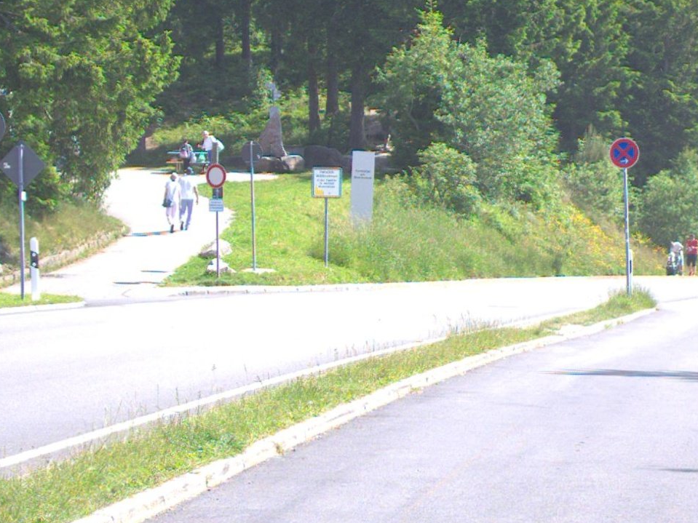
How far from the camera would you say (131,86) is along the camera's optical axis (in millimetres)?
58549

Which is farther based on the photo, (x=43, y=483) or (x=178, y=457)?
(x=178, y=457)

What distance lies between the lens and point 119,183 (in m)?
69.6

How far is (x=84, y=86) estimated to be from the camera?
58.7 m

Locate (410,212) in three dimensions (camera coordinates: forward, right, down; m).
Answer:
(79.47, 1.98, -1.54)

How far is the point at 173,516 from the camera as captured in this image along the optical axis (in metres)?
12.6

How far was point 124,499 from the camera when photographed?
40.9 feet

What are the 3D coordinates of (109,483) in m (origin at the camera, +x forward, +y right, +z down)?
(12.94, -1.24, 1.14)

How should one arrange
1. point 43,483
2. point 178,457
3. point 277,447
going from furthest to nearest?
point 277,447, point 178,457, point 43,483

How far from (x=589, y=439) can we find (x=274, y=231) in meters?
53.4

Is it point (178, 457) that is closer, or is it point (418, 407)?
point (178, 457)

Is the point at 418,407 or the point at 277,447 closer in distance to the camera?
the point at 277,447

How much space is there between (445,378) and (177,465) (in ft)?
28.9

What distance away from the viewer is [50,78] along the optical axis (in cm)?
5893

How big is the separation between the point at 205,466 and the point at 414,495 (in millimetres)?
1235

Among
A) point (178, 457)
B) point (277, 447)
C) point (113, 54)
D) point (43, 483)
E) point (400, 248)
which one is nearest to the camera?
point (43, 483)

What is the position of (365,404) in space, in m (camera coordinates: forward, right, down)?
(18.93, 0.12, 1.08)

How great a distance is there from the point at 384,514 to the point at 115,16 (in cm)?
4769

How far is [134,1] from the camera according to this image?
60.6 metres

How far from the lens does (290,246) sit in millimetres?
66556

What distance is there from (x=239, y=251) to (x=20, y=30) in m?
9.08

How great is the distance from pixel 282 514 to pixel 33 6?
150 feet

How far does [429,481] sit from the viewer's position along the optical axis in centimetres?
1436
